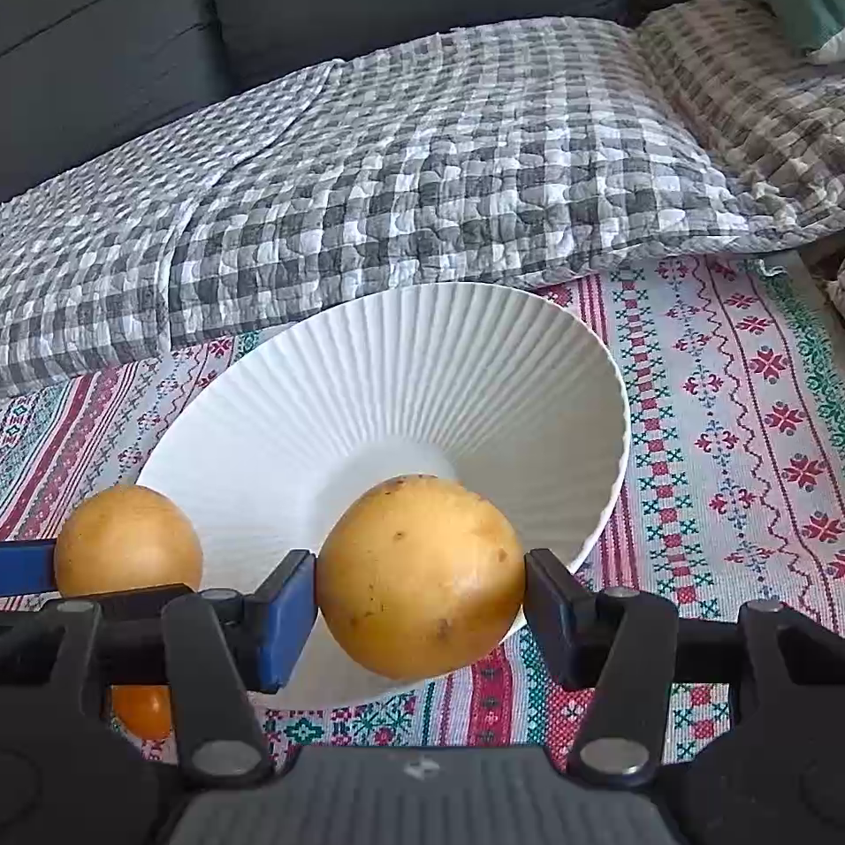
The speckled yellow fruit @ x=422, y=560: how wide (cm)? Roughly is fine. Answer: 4
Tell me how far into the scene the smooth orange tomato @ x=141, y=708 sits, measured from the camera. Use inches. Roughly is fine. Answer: 9
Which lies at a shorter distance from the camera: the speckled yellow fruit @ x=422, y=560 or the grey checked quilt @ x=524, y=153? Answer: speckled yellow fruit
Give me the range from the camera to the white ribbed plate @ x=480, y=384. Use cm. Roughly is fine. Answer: 29
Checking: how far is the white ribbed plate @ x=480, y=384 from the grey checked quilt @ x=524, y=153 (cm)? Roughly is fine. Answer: 17
